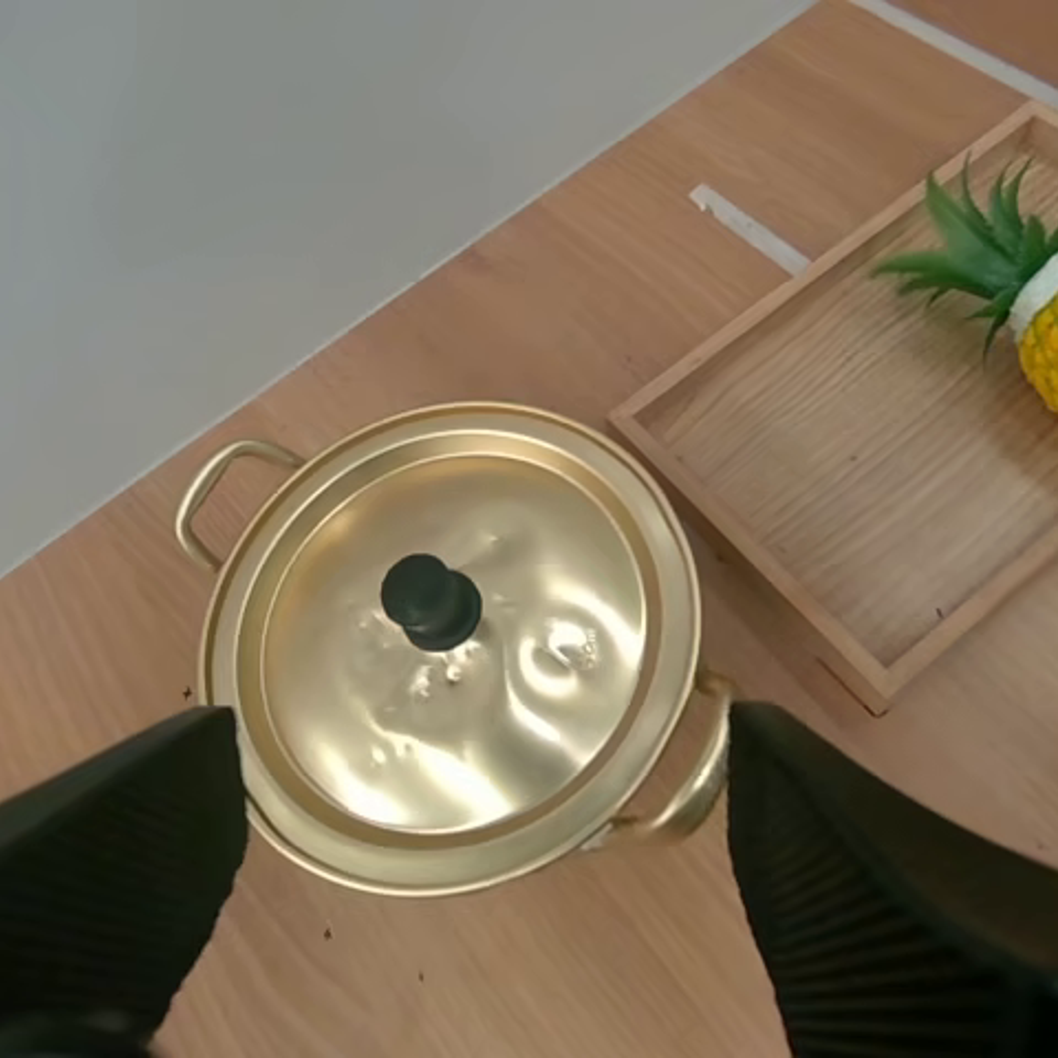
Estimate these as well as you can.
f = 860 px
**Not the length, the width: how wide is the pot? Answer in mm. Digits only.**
168

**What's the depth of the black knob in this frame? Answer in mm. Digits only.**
259

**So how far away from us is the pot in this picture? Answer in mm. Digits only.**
275

